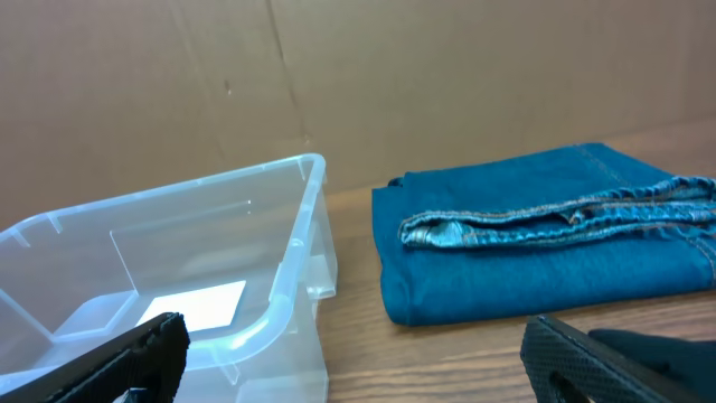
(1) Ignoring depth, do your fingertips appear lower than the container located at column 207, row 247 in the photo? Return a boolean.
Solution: True.
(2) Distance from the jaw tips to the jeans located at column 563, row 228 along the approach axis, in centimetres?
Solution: 21.5 centimetres.
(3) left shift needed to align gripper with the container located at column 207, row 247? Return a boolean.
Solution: True
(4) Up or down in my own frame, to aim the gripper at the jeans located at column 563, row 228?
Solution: Down.
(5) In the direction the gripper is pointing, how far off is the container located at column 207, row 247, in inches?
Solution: 12.7 inches.
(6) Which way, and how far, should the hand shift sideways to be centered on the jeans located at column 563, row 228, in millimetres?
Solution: Right: 186 millimetres.
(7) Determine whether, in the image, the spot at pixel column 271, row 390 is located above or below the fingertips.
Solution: Below.
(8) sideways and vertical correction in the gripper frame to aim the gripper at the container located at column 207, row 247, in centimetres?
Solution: Left: 19.0 centimetres, down: 17.6 centimetres.
